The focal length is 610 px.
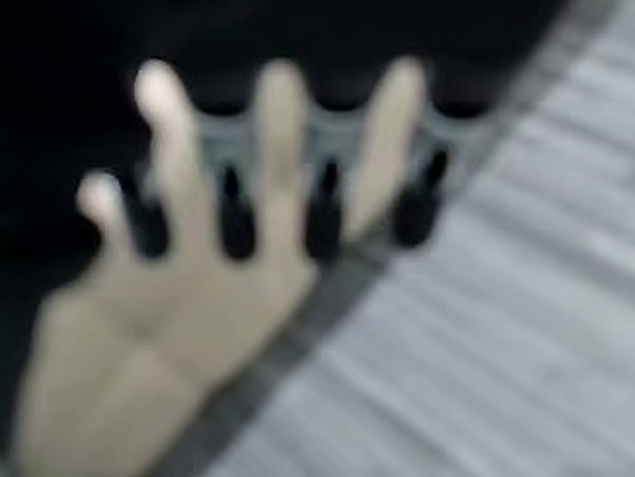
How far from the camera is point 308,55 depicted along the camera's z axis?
0.277 ft

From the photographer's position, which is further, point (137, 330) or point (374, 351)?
point (374, 351)

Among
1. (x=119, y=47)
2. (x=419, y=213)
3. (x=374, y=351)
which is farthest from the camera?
(x=374, y=351)

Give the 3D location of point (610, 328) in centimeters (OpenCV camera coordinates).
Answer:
(31.9, 9.9, 68.0)

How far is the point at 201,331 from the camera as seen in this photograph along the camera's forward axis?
2.023 feet

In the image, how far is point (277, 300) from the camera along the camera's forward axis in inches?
27.11

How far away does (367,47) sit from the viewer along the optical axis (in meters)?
0.085

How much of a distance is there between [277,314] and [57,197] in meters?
0.635

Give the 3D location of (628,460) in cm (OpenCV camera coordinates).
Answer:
(30.7, 21.9, 59.4)

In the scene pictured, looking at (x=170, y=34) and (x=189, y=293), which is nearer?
(x=170, y=34)

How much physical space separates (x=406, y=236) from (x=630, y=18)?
3.080 ft

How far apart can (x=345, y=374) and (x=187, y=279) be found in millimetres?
243

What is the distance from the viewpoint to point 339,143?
138 mm

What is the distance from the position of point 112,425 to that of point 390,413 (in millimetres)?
300

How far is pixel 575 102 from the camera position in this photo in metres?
0.877

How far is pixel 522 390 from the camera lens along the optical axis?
0.657 m

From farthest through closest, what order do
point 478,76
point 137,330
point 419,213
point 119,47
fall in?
point 137,330, point 419,213, point 478,76, point 119,47

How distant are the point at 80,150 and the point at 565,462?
645 mm

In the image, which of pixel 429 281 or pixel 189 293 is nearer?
pixel 189 293

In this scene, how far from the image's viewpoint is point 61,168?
72 millimetres

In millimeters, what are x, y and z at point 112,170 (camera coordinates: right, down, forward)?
(-25, -8, 76)

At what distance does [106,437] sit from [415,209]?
0.541m

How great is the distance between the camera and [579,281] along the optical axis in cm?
72.1
